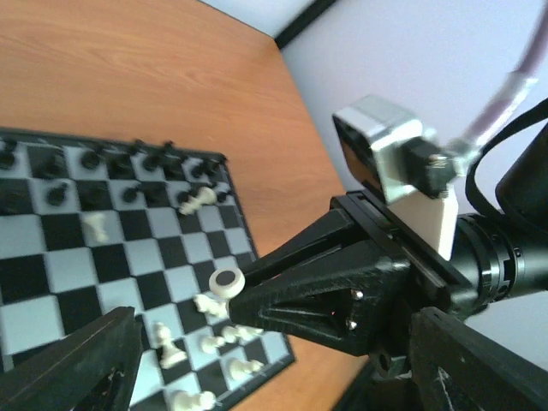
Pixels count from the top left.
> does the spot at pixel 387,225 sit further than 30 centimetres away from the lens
no
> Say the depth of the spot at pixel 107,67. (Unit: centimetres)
39.5 centimetres
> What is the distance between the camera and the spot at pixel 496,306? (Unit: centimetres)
64.8 centimetres
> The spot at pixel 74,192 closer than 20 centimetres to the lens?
no
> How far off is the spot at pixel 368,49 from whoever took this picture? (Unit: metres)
0.759 metres
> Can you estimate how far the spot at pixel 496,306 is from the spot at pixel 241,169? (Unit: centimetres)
56.5 centimetres
